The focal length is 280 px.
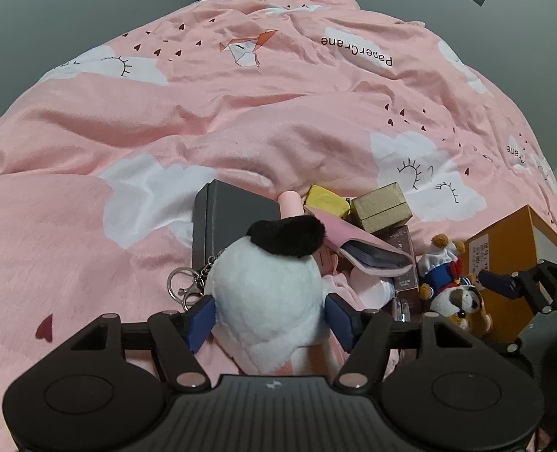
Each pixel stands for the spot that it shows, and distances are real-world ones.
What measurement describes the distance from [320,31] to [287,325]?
23.87 inches

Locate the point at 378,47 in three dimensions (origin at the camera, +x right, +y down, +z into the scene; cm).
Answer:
(23.7, -42.4, 52.2)

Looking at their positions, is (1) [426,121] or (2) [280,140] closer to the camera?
(2) [280,140]

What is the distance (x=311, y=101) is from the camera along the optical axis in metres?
0.379

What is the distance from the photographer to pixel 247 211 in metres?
0.232

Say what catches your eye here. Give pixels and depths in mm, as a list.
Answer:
- pink bedcover (271, 109): 341 mm
- orange box (500, 256): 228 mm
- white plush (267, 301): 132 mm

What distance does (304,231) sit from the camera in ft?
0.468

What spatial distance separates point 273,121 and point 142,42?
31.0 cm

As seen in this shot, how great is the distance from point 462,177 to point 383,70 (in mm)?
303

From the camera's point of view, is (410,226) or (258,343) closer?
(258,343)

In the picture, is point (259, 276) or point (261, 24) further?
point (261, 24)

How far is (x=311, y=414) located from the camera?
0.158 ft

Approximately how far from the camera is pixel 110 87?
0.245 metres

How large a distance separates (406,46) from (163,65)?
0.562m

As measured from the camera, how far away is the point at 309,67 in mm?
444

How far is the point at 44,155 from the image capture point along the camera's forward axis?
6.69 inches

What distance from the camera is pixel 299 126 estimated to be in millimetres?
311

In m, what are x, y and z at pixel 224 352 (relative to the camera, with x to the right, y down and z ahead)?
(-0.032, 0.074, 0.147)
